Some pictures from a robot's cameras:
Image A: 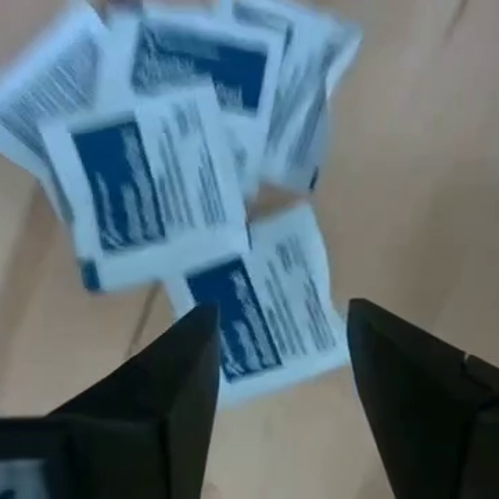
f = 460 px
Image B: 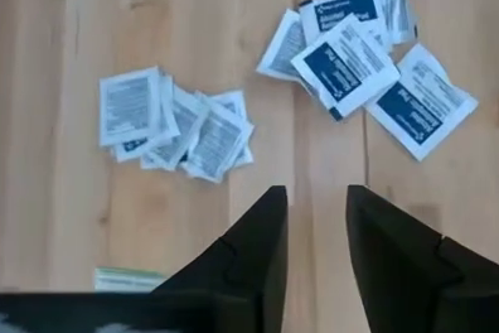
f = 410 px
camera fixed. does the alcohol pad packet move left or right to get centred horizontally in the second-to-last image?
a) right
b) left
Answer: a
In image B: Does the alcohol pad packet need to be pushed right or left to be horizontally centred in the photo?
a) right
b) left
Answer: b
